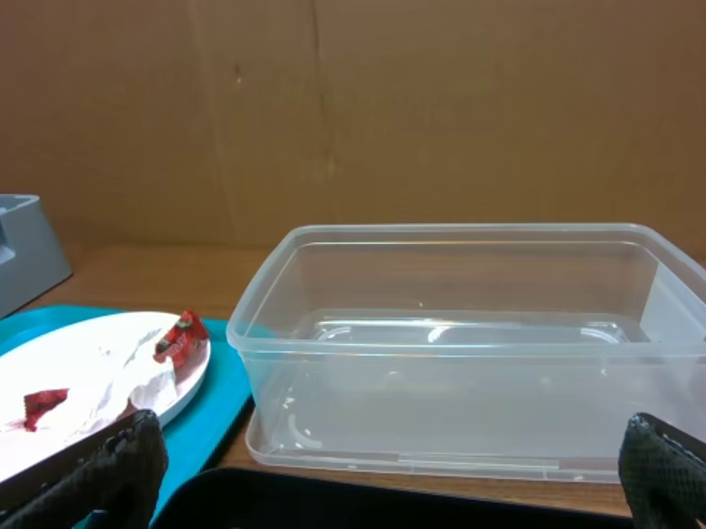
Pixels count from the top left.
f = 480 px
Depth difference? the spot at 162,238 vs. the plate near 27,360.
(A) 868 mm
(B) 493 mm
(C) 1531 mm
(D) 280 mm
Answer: (D)
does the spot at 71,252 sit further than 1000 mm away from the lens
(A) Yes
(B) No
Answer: (B)
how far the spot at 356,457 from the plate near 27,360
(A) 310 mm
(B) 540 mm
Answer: (A)
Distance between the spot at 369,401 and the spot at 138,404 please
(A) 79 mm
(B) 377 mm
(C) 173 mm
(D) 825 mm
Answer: (C)
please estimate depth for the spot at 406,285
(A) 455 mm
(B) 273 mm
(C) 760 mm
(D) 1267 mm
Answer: (A)
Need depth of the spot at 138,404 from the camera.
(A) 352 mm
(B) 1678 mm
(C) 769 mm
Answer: (A)
